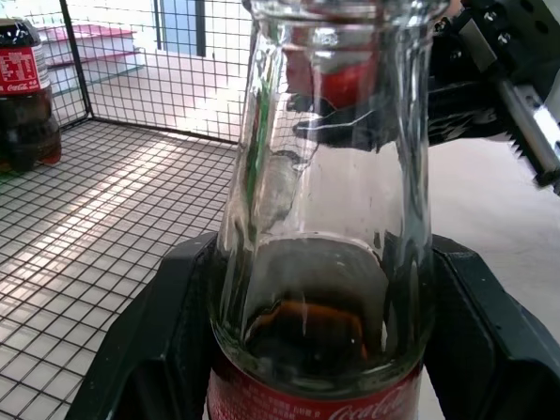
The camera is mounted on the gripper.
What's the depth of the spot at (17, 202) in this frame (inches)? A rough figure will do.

12 in.

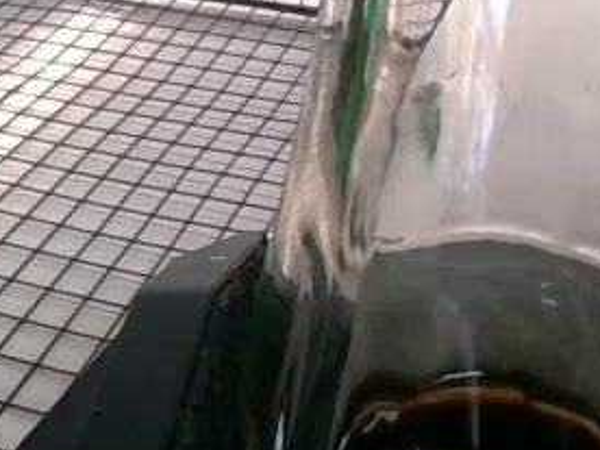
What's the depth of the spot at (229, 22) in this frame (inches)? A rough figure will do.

16 in.

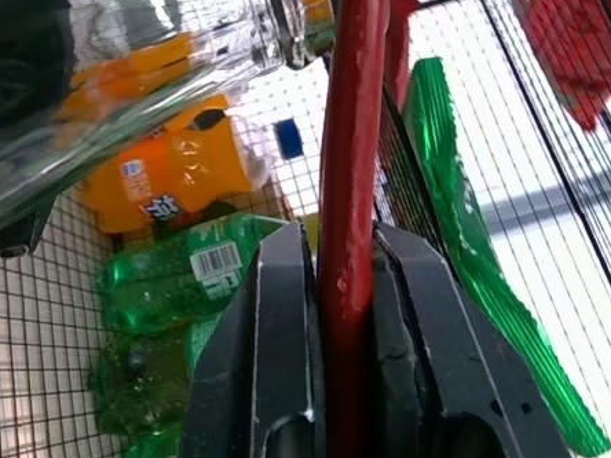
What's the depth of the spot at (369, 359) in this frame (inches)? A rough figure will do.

3 in.

